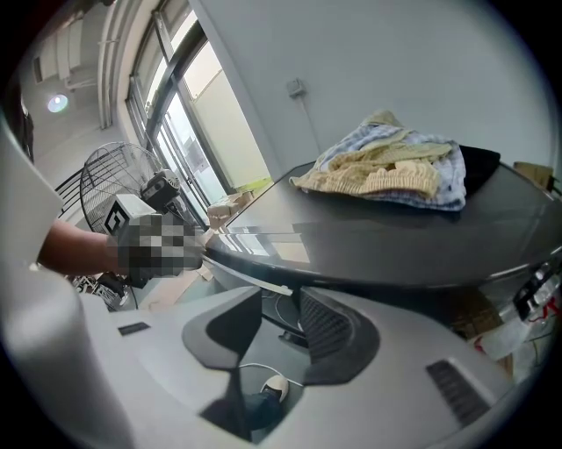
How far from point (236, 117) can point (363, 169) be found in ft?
4.74

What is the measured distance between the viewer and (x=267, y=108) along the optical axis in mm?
641

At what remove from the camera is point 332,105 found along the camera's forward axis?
19.84 inches

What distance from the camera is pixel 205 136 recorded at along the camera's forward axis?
137.7 centimetres

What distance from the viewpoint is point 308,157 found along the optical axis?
2.415 feet

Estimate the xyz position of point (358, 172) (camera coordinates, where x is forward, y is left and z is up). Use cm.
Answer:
(14.2, -9.5, 6.3)

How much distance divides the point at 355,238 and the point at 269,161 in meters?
0.89

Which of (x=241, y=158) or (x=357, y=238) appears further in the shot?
(x=241, y=158)

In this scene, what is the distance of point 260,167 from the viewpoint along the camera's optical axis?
4.376 ft

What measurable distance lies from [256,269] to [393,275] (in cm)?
11.6

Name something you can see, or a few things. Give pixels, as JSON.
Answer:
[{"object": "white shoe", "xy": [274, 384]}]

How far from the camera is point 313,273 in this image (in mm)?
100

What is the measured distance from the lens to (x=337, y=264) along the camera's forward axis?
93 millimetres

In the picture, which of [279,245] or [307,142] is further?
[307,142]

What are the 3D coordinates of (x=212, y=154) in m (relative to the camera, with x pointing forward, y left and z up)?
(1.502, 0.883, 0.904)

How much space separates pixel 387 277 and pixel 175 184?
84.0 centimetres

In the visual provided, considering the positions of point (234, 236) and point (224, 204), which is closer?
point (234, 236)

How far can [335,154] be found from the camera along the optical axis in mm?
193
